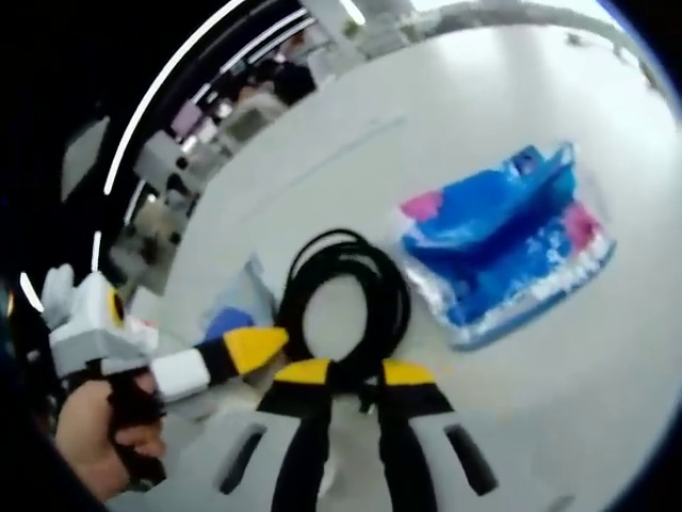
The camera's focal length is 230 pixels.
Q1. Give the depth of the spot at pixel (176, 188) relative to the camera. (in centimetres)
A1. Roughly 206.2 cm.

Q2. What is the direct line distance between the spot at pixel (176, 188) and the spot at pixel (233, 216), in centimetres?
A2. 266.6 cm

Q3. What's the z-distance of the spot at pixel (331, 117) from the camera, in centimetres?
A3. I'd estimate 37.5 cm.

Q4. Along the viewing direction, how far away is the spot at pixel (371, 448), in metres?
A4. I'd estimate 0.100 m.

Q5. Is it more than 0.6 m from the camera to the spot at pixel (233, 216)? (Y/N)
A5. N

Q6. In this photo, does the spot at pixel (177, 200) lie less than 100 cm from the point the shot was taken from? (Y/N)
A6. N

